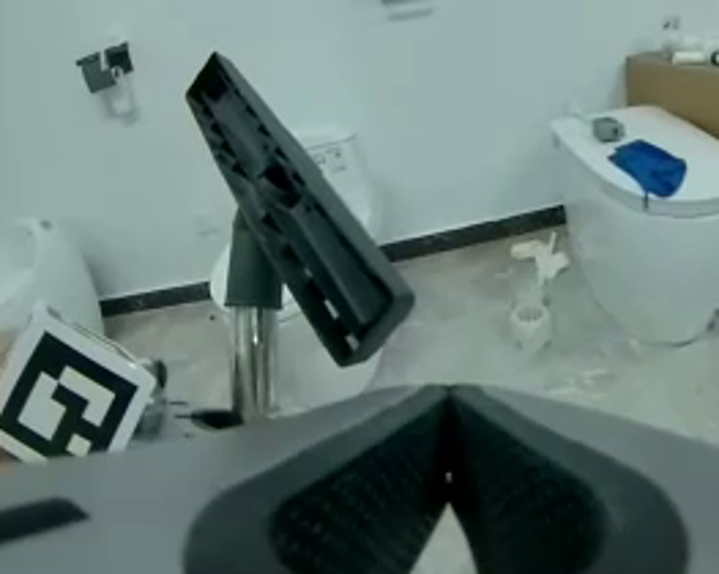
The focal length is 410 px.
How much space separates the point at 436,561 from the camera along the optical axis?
2.459 ft

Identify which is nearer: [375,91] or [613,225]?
[613,225]

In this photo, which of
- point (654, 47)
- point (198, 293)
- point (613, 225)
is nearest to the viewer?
point (613, 225)

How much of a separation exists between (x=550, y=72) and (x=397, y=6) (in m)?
0.597

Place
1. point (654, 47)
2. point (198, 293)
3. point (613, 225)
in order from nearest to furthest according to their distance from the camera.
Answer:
point (613, 225)
point (654, 47)
point (198, 293)

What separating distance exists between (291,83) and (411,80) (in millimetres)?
423

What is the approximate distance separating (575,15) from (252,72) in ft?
3.833

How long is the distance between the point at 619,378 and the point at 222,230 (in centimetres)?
148.1

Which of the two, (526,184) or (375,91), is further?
(526,184)

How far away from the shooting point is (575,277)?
4.100 feet

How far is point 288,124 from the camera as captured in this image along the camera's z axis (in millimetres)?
1413

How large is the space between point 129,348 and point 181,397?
1.637ft

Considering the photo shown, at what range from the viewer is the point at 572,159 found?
0.979 meters

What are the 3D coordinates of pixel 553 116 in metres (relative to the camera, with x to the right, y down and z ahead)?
(0.700, -0.608, 1.294)

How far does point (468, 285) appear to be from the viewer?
4.627 ft

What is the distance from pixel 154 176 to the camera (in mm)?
1575

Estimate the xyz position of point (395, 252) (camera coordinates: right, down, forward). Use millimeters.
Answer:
(138, -132, 1647)

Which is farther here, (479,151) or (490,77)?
(479,151)

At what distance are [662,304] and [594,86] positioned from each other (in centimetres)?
88.7

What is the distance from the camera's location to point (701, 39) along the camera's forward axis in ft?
2.973

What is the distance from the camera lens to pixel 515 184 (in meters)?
1.462

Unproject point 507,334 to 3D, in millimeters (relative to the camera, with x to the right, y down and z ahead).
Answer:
(421, 152, 1171)

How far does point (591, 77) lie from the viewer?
46.96 inches
